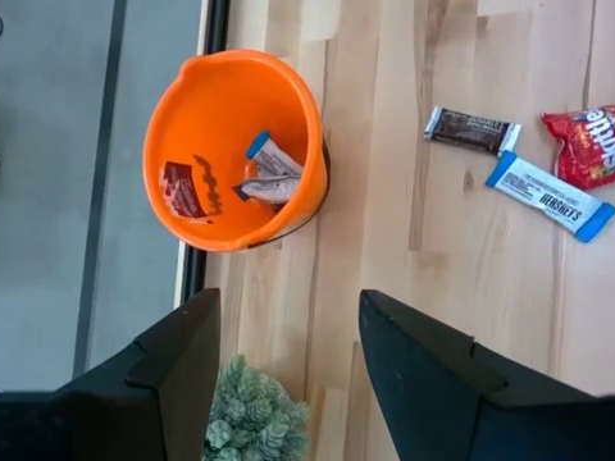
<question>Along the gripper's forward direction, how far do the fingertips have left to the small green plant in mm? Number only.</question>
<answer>182</answer>
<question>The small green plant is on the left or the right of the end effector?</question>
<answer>left</answer>
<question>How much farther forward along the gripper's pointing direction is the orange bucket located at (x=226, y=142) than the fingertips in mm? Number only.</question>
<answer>351</answer>
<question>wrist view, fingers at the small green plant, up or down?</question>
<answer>down</answer>
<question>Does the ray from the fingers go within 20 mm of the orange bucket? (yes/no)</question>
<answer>no</answer>
